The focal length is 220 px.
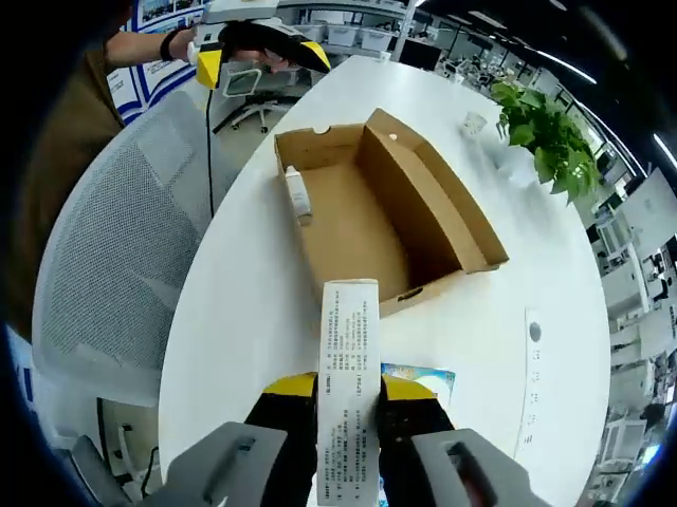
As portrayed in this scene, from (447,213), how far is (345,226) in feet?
0.53

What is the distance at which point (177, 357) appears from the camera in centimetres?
21.5

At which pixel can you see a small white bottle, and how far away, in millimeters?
(296, 193), 307 millimeters

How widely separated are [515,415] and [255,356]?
0.42 meters

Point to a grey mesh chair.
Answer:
(117, 265)

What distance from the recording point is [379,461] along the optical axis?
2.68 inches

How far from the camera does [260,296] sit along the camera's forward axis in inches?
10.64

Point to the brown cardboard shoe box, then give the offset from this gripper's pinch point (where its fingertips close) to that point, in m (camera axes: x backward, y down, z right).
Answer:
(424, 226), offset (-0.143, -0.114, 0.084)

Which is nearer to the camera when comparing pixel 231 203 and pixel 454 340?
pixel 454 340

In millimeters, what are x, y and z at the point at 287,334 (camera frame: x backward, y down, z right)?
(-256, 75, -76)

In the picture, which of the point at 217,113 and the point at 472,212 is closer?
the point at 472,212

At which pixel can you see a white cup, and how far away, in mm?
[471,125], 514 mm

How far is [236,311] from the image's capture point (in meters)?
0.26

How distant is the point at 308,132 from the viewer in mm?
296

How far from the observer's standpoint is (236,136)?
151.6 centimetres

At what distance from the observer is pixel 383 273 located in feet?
1.00

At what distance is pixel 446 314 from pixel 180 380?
0.38m

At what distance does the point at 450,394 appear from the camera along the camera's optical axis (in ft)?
0.67

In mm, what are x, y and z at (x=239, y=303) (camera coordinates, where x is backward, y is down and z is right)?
(-262, 40, -142)

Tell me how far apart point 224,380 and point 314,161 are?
36.6 cm
